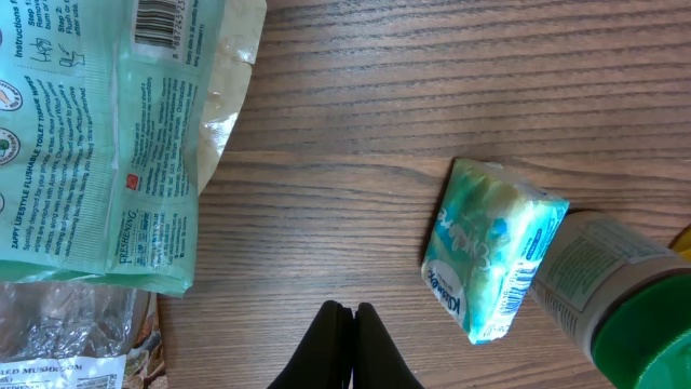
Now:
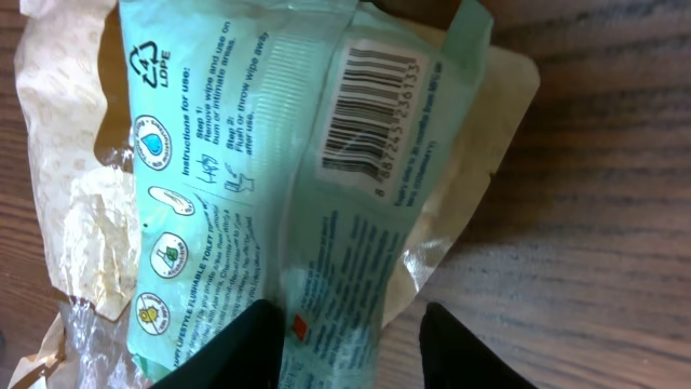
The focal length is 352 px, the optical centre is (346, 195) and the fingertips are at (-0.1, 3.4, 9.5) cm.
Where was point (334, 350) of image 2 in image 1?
[161, 182]
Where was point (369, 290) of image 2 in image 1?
[179, 125]
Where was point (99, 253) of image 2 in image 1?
out of view
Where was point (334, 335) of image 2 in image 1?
[160, 170]
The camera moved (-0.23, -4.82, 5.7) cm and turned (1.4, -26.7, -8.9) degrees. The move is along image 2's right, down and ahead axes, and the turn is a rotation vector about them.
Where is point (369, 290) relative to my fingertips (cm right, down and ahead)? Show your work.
Match in image 1: (179, 125)
Lens distortion: small
Without the rotation = (179, 125) rotated by (-1.4, 26.7, 8.9) degrees = (364, 129)
Shift in y = 129 − 290 = -161 px
Pixels from centre = 129 − 195 = -66 px
Depth = (focal length × move down − pixels from centre × move ahead) ÷ shift = (352 × (-4.82) − (-66) × 5.7) ÷ (-161) = (-1696.64 − (-376.2)) ÷ (-161) = -1320.44 ÷ (-161) = 8.2 cm
Right of the camera = (x − centre x) × depth ÷ focal length = (369 − 346) × 8.2 ÷ 352 = 0.5 cm
Down from the camera = (y − centre y) × depth ÷ focal length = (290 − 195) × 8.2 ÷ 352 = 2.2 cm
From the fingertips = (right, down, depth) − fingertips = (0.5, 2.2, 8.2) − (-0.1, 3.4, 9.5) = (0.6, -1.2, -1.3) cm
Would the fingertips close on that exact spot? maybe
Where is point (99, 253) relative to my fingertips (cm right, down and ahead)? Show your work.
Match in image 1: out of view, so can't triangulate
Depth by eye ≈ 11.5 cm
Right of the camera = (x − centre x) × depth ÷ focal length = (99 − 346) × 11.5 ÷ 352 = -8.1 cm
Down from the camera = (y − centre y) × depth ÷ focal length = (253 − 195) × 11.5 ÷ 352 = 1.9 cm
From the fingertips = (right, down, depth) − fingertips = (-8.1, 1.9, 11.5) − (-0.1, 3.4, 9.5) = (-8.0, -1.5, 2.0) cm
Would the fingertips close on that exact spot? no
